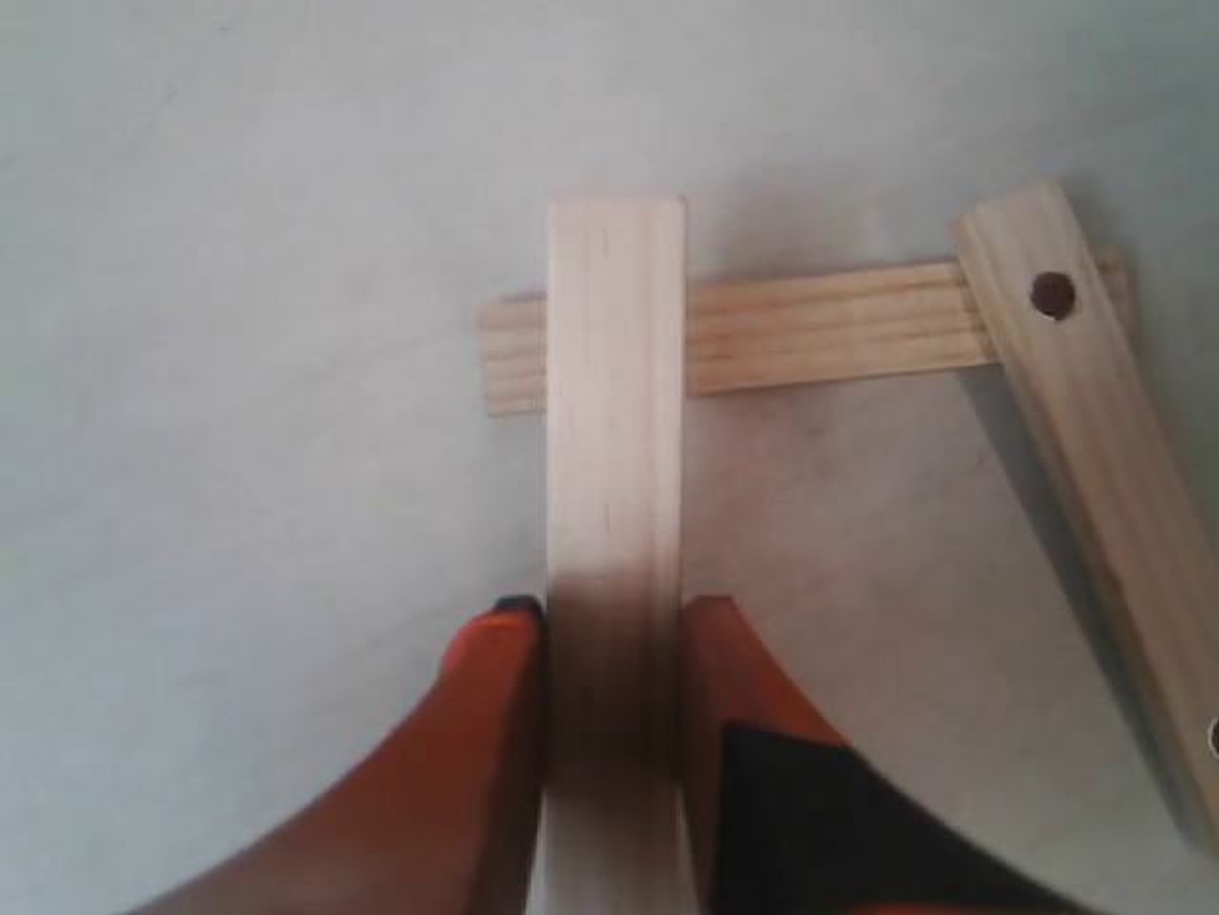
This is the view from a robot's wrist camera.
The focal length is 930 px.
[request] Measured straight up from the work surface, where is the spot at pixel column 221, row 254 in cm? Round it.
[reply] The spot at pixel column 221, row 254 is 0 cm above the work surface.
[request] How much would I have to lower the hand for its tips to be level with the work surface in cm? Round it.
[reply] To bring its tips level with the work surface, the hand must descend 4 cm.
